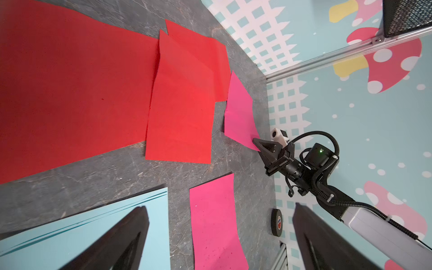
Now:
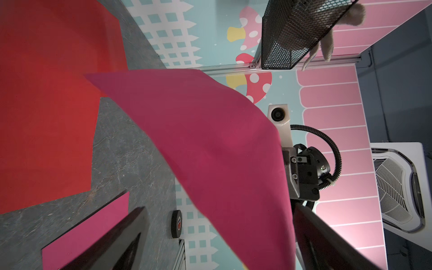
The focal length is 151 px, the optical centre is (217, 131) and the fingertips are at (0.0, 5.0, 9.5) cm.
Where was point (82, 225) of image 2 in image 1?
[207, 185]
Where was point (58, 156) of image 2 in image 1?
[195, 138]
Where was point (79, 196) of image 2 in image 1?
[205, 166]
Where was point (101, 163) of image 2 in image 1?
[216, 147]
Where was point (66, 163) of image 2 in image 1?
[198, 143]
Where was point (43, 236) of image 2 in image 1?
[190, 182]
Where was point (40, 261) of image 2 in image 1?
[188, 195]
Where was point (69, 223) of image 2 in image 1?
[200, 180]
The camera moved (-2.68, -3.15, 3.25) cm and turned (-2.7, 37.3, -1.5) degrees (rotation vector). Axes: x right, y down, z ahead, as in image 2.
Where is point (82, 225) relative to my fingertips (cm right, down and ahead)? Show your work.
Same point in image 1: (207, 185)
Lens distortion: small
Without the rotation = (207, 185) rotated by (2.7, -37.3, 1.5) degrees = (85, 191)
Disparity in y = 191 - 225 = -34 px
Pixels from centre = 191 - 131 = 60 px
Depth = (focal length * move down - pixels from centre * move ahead) / disparity = (151 * (-3.15) - 60 * 3.25) / (-34) = (-475.65 - 195) / (-34) = -670.65 / (-34) = 19.7 cm
Right of the camera ~ -17.7 cm
Down from the camera ~ 11.6 cm
From the fingertips = (right, down, depth) - fingertips = (-17.7, 11.6, 19.7) - (0.0, 5.0, 9.5) = (-17.7, 6.6, 10.2) cm
Between the fingers? no
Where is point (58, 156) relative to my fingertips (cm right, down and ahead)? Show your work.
Same point in image 1: (195, 138)
Lens distortion: small
Without the rotation = (195, 138) rotated by (2.7, -37.3, 1.5) degrees = (63, 129)
Disparity in y = 129 - 156 = -27 px
Pixels from centre = 129 - 131 = -2 px
Depth = (focal length * move down - pixels from centre * move ahead) / disparity = (151 * (-3.15) - (-2) * 3.25) / (-27) = (-475.65 - (-6.5)) / (-27) = -469.15 / (-27) = 17.4 cm
Right of the camera ~ -18.5 cm
Down from the camera ~ 2.8 cm
From the fingertips = (right, down, depth) - fingertips = (-18.5, 2.8, 17.4) - (0.0, 5.0, 9.5) = (-18.5, -2.2, 7.9) cm
Between the fingers? no
